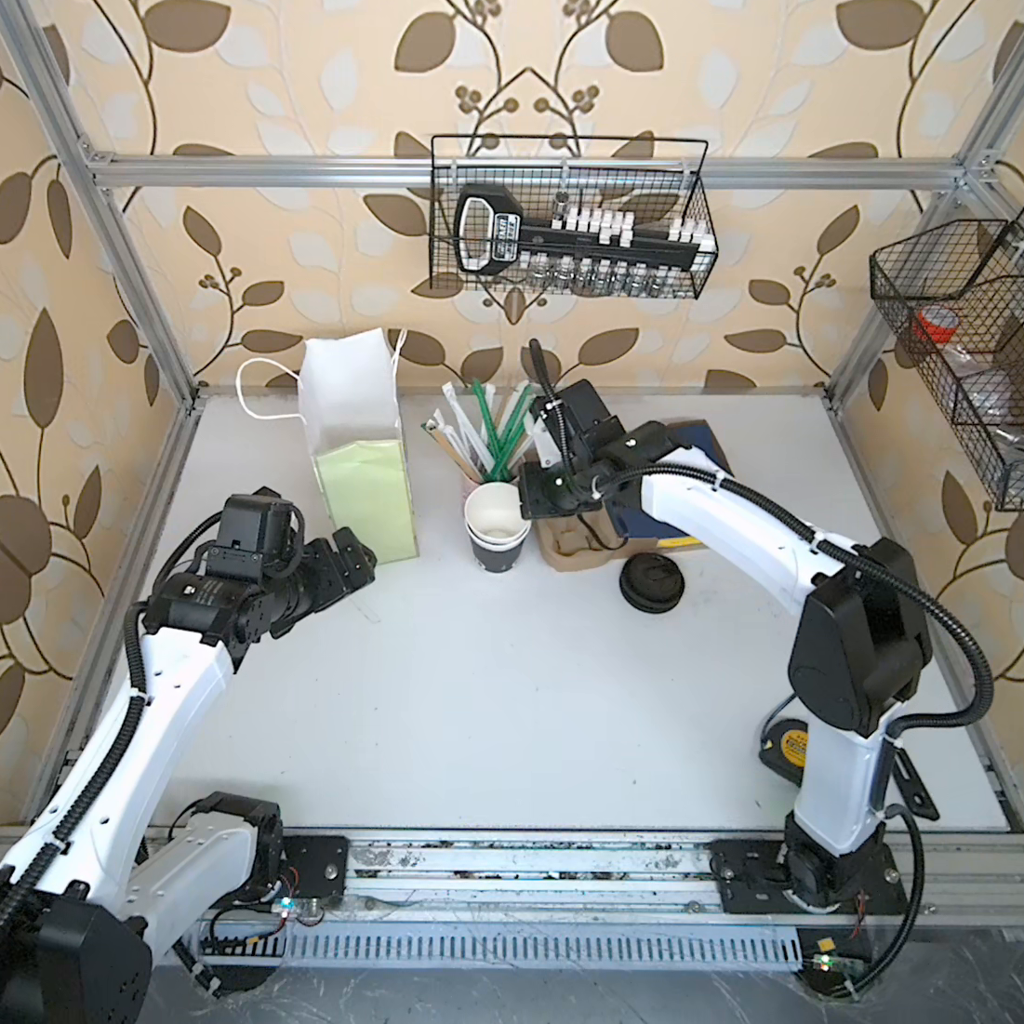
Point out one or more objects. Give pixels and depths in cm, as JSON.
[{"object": "black plastic cup lid", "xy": [650, 582], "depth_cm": 96.3}, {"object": "black tool in basket", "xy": [492, 237], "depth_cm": 86.1}, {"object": "red item in basket", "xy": [935, 324], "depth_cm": 88.8}, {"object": "aluminium base rail", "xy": [351, 898], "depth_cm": 74.3}]
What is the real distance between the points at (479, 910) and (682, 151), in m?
0.96
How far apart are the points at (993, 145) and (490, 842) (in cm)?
106.7
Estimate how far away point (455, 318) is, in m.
1.14
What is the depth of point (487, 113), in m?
0.89
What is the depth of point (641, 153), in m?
0.92
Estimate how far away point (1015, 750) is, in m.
0.88
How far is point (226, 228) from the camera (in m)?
1.03
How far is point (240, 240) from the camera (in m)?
1.04
